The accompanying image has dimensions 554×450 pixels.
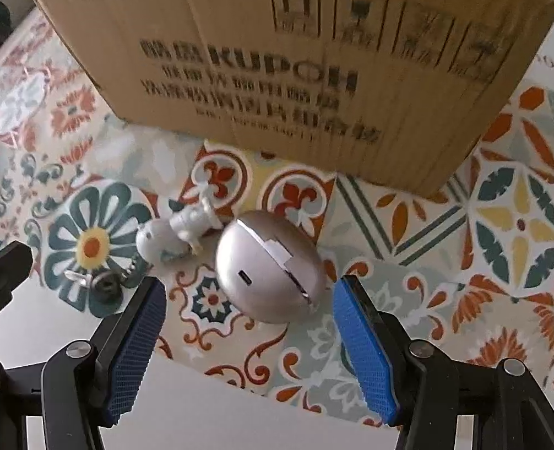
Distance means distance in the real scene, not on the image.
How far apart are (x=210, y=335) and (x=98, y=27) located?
17.9cm

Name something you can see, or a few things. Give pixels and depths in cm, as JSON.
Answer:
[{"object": "white figurine keychain", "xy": [174, 232], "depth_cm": 18.2}, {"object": "silver egg-shaped case", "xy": [270, 276], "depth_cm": 16.3}, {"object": "black-headed key", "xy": [104, 283], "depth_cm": 19.6}, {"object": "open cardboard box", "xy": [299, 49], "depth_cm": 12.2}]

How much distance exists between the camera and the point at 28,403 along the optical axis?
0.192ft

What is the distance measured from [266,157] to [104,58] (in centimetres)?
12.0

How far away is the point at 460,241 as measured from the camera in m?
0.191

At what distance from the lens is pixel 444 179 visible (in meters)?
0.174

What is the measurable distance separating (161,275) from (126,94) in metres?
0.120

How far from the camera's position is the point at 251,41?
12.5 cm

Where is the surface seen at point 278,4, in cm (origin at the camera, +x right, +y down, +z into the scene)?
(0.2, -7.8, 10.2)

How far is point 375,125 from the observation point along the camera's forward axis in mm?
154

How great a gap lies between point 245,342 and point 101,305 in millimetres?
96

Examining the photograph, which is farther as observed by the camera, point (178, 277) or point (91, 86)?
point (91, 86)

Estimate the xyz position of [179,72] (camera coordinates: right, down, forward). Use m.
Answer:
(-0.050, -0.079, 0.159)

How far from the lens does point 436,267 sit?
188mm

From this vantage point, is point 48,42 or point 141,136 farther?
point 48,42

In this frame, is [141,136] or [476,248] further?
[141,136]

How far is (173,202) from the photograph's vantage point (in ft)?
0.695

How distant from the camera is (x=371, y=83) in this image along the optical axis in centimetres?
12.8
